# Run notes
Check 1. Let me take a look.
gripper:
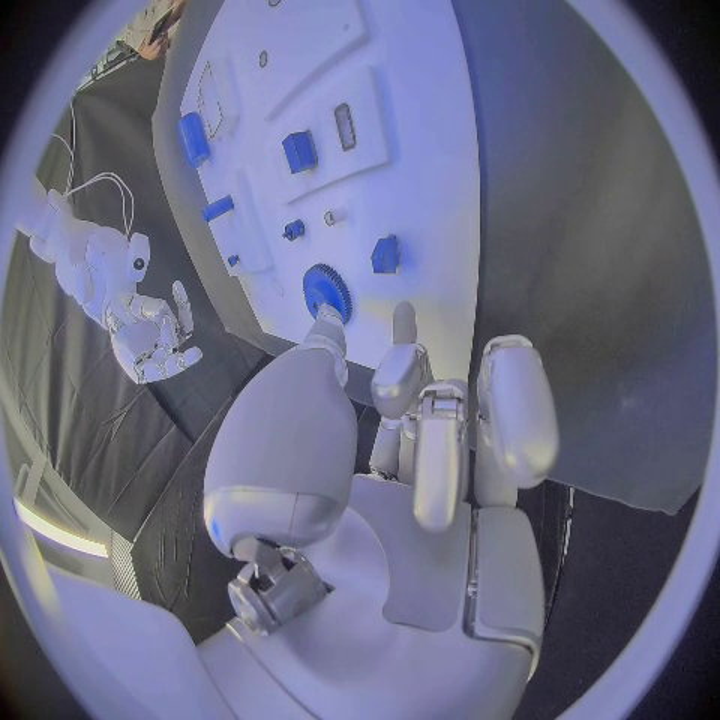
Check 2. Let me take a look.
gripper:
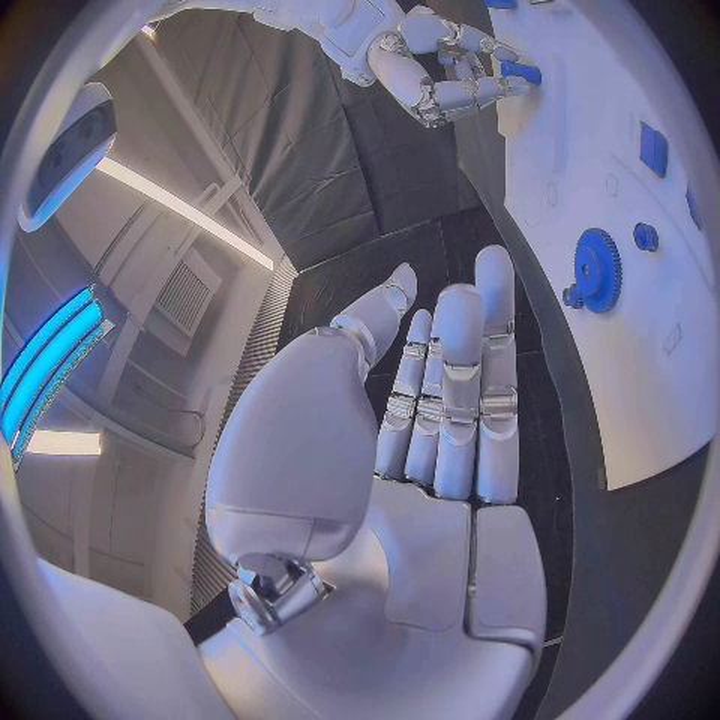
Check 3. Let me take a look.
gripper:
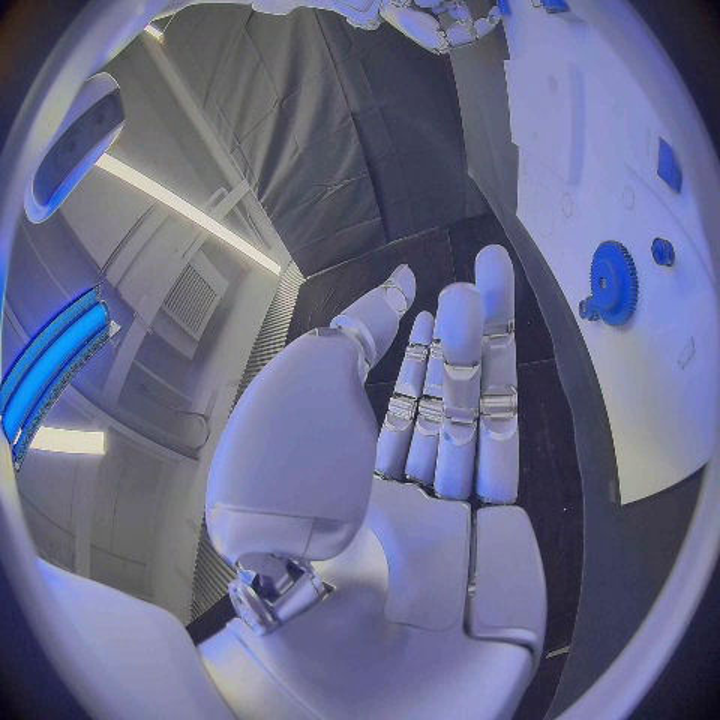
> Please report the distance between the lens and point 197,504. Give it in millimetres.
1043 mm
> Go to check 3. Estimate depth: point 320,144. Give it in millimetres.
813 mm
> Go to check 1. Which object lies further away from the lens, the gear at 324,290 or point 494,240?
the gear at 324,290
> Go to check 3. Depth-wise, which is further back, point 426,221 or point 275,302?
point 275,302
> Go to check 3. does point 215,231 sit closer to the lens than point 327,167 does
nope
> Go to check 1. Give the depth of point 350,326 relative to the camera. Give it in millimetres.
221 mm
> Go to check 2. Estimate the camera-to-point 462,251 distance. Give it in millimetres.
882 mm
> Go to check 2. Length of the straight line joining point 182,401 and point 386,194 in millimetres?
1829 mm
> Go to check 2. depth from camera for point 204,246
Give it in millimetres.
1394 mm
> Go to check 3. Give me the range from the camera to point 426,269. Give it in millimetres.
969 mm
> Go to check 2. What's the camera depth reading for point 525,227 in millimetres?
234 mm
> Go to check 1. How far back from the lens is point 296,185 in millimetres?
145 mm
